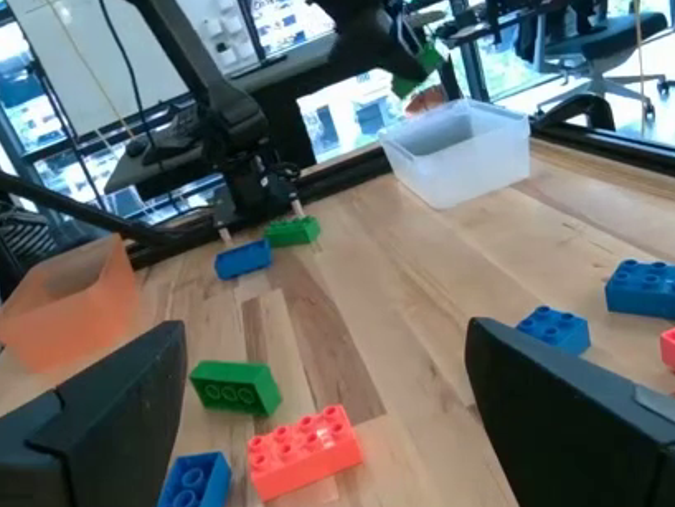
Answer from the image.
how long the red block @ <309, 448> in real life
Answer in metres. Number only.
0.065
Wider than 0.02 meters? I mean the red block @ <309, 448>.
yep
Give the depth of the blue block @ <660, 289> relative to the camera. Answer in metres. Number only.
0.325
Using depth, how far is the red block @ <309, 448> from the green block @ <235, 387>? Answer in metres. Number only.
0.088
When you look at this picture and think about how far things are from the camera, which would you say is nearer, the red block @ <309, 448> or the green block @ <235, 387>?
red block
